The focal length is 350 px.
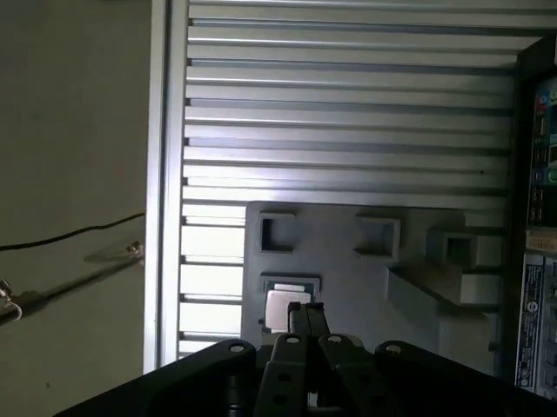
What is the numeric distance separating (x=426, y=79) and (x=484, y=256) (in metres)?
0.186

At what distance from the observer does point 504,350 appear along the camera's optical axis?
0.334 m

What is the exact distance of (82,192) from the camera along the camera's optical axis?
1168 millimetres

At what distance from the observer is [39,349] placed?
3.938ft

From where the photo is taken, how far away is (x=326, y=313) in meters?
0.341

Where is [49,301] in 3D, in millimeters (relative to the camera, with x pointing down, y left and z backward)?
(128, 333, -493)

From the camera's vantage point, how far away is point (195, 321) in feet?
1.150

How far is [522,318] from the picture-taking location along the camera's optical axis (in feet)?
1.063

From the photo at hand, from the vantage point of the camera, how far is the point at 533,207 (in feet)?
1.031

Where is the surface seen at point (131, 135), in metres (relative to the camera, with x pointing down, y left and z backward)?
(-0.264, 0.500, -1.160)

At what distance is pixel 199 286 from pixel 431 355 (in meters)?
0.277

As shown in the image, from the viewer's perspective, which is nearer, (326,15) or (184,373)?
(184,373)

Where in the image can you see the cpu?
(283, 307)

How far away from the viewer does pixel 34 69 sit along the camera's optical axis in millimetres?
1157

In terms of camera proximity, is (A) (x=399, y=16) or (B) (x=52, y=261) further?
(B) (x=52, y=261)

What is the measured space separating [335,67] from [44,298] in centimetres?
49.5

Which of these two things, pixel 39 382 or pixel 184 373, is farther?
pixel 39 382

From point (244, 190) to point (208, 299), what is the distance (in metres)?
0.117
